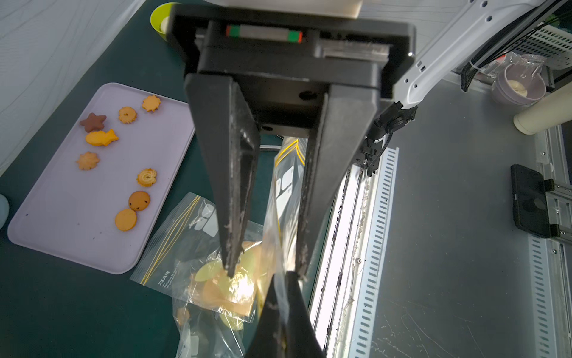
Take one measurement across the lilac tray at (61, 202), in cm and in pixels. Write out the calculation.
Physical size ≈ 27.7 cm
Edges: (54, 153), (164, 201)
Apparent size = √((164 - 54)² + (201 - 153)²) = 120 px
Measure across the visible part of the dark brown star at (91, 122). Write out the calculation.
Physical size ≈ 5.6 cm
Edges: (80, 120), (104, 125)
Apparent size = √((104 - 80)² + (125 - 120)²) = 25 px
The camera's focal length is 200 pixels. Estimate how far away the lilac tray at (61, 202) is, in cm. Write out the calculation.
Distance from the camera = focal length × physical size / apparent size = 200 × 27.7 / 120 = 46.2 cm
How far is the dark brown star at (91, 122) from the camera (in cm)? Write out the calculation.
Distance from the camera = focal length × physical size / apparent size = 200 × 5.6 / 25 = 44.8 cm
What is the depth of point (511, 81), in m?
0.559
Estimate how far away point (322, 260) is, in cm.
43.4
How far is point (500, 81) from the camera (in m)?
0.553
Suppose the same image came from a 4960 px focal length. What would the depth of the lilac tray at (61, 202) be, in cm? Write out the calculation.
Distance from the camera = focal length × physical size / apparent size = 4960 × 27.7 / 120 = 1144.9 cm
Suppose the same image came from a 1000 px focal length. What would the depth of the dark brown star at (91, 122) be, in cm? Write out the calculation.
Distance from the camera = focal length × physical size / apparent size = 1000 × 5.6 / 25 = 224.0 cm
